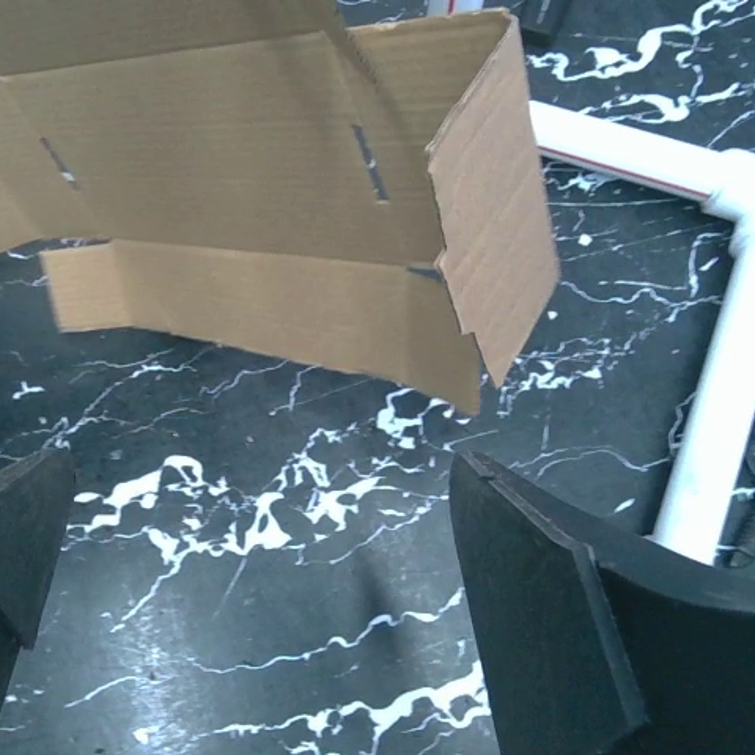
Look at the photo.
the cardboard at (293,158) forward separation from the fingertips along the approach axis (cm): 12
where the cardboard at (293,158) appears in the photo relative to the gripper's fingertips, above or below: above
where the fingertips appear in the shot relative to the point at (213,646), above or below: above
